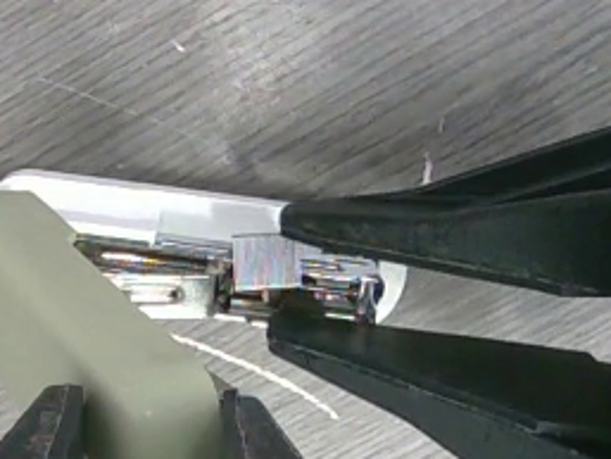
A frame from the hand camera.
between the stapler at 86,357 and the spot at pixel 595,334 which is further from camera

the spot at pixel 595,334

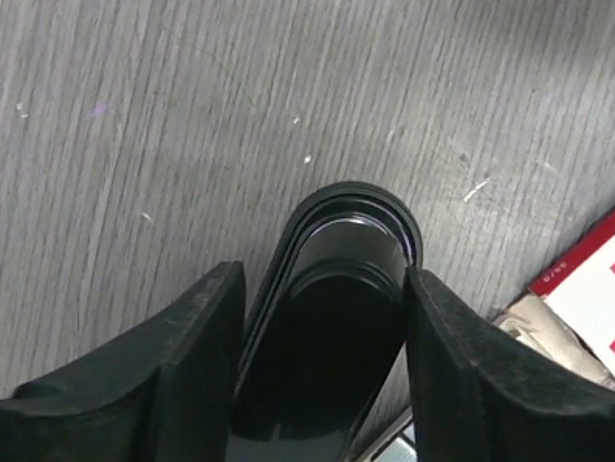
between the spot at pixel 194,278 and the black stapler at 329,352 which is further from camera

the spot at pixel 194,278

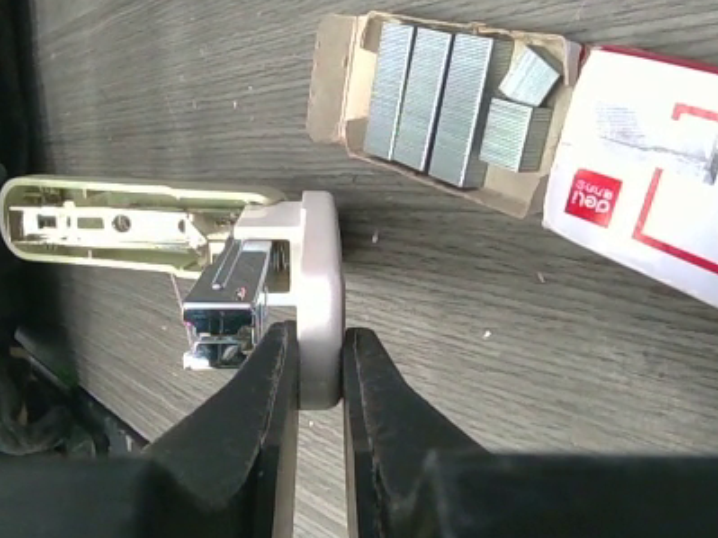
between the cream-green stapler at 126,211 and the staples at 443,96 which is further from camera

the cream-green stapler

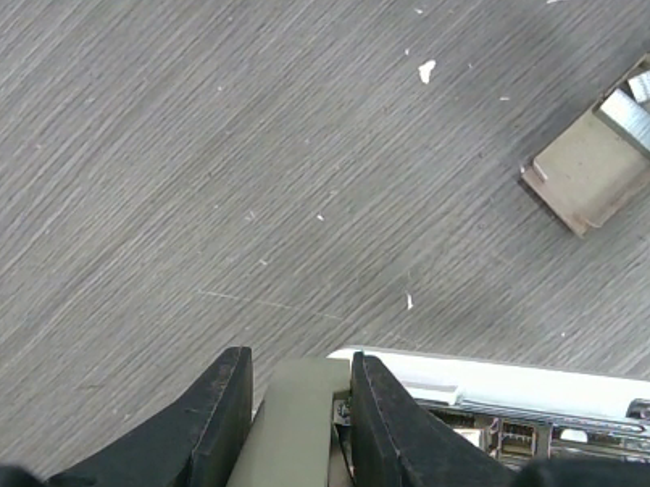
between the stapler at 547,405 and the spot at pixel 633,265 which is further from camera

the spot at pixel 633,265

